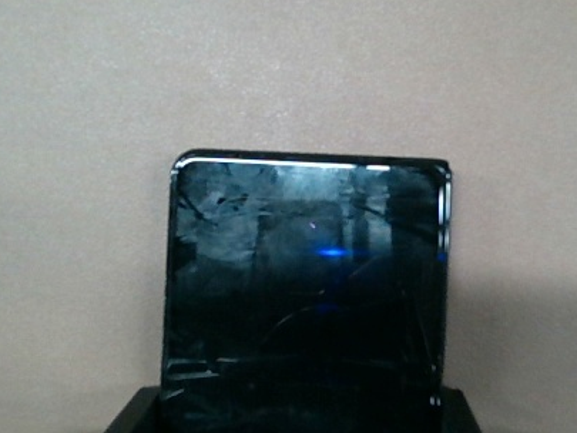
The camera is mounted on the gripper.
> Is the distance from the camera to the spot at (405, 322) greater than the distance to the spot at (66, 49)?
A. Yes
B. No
B
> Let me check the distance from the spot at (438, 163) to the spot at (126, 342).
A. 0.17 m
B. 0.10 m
B
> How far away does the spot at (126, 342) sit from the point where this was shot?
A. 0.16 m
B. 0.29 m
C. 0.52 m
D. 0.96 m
A
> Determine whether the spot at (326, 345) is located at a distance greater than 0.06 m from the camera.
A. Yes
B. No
A
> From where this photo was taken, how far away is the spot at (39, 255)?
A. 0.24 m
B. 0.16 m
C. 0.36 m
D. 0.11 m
B
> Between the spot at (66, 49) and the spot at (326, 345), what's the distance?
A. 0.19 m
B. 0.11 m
B
